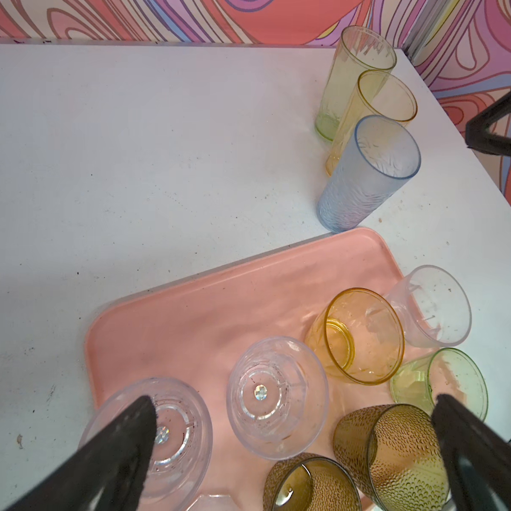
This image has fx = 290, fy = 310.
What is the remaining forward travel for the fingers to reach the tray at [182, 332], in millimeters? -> about 173 millimeters
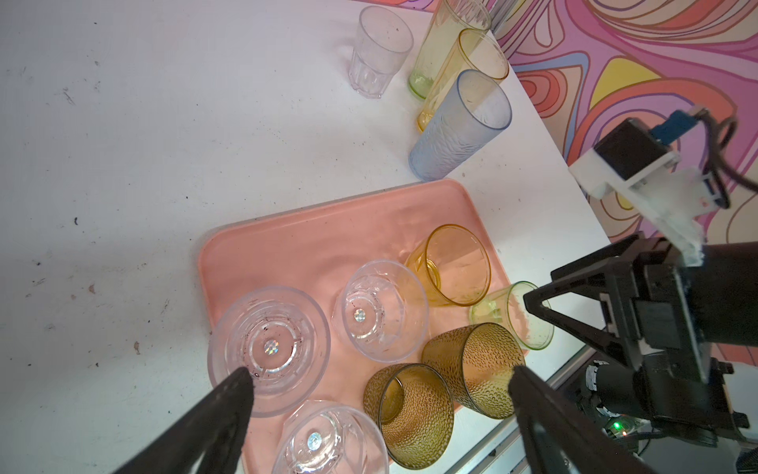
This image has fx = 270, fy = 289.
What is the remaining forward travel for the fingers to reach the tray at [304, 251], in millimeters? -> about 208 millimeters
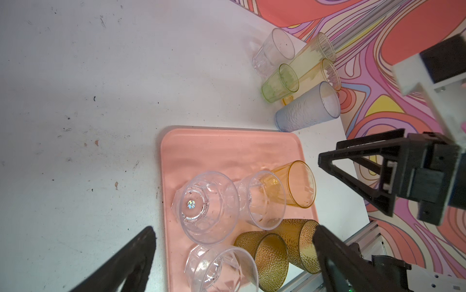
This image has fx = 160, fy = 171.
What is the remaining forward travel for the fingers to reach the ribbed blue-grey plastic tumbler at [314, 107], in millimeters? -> about 287 millimeters
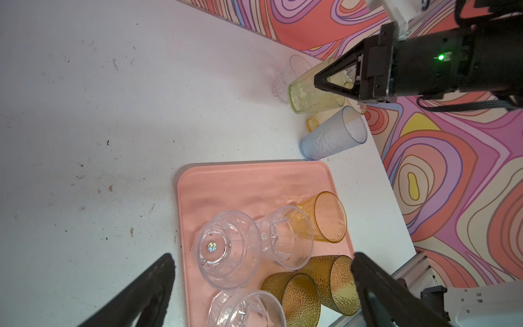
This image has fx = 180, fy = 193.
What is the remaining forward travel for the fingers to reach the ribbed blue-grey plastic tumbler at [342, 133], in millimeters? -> about 292 millimeters
